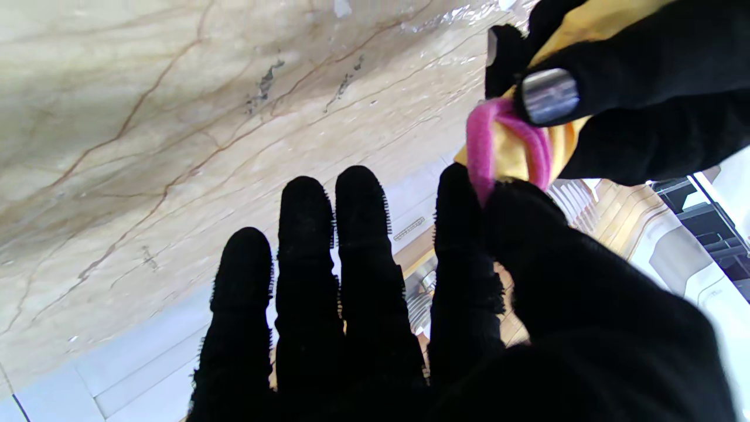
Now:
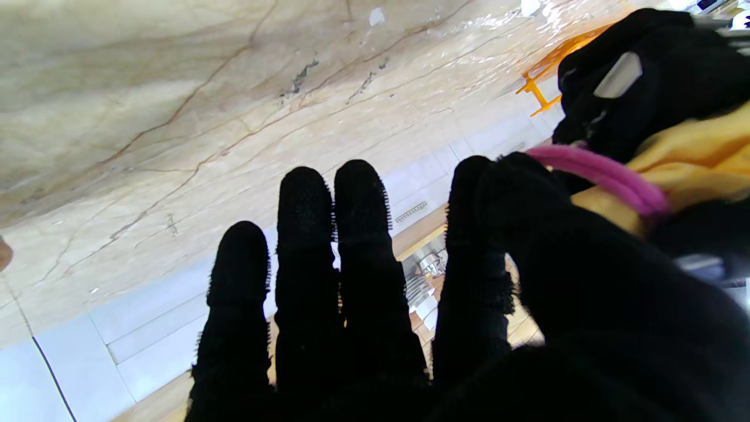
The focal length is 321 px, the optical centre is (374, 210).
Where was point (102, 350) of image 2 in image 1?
[89, 404]
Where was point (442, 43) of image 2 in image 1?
[419, 40]
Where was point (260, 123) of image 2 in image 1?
[229, 136]
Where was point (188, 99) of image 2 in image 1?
[137, 107]
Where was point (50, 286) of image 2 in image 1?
[18, 337]
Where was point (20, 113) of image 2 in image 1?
out of view
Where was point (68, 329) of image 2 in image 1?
[52, 384]
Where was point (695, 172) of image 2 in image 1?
moved
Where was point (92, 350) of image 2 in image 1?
[78, 405]
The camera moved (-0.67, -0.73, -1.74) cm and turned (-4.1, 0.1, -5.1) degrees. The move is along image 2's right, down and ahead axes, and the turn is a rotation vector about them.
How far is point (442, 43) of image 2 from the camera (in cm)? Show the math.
Match in image 1: (419, 40)
Lens distortion: small
Corrected for the turn = (419, 40) rotated by (4.1, -0.1, 5.1) degrees = (437, 14)
Shift in y = 14 − 43 = -29 px
Pixels from centre = 14 − 210 = -196 px
Depth = (focal length × move down − pixels from centre × move ahead) / shift = (321 × (-0.73) − (-196) × (-1.74)) / (-29) = (-234.33 − 341.04) / (-29) = -575.37 / (-29) = 19.8 cm
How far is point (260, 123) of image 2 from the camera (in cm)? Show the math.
Match in image 1: (229, 136)
Lens distortion: small
Corrected for the turn = (229, 136) rotated by (4.1, -0.1, 5.1) degrees = (234, 98)
Shift in x = 234 − 260 = -26 px
Pixels from centre = 234 − 374 = -140 px
Depth = (focal length × move right − pixels from centre × move ahead) / shift = (321 × (-0.67) − (-140) × (-1.74)) / (-26) = (-215.07 − 243.6) / (-26) = -458.67 / (-26) = 17.6 cm
